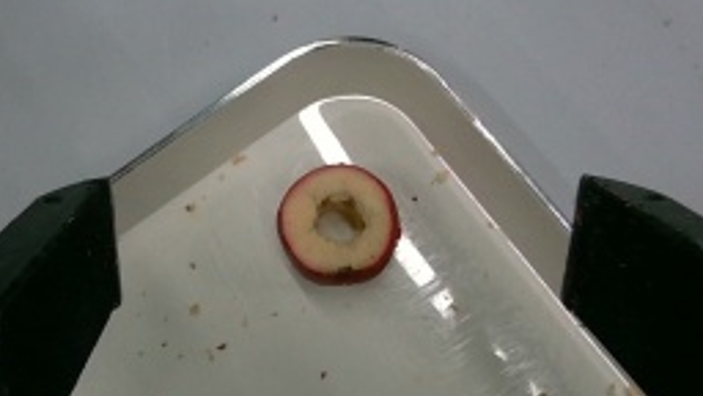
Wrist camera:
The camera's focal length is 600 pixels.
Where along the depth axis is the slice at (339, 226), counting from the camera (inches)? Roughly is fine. 6 in
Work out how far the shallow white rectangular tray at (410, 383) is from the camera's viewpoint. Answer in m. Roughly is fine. 0.15 m
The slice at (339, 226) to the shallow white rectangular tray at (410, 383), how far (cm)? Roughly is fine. 4 cm
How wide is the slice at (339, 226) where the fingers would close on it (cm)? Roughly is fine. 3 cm
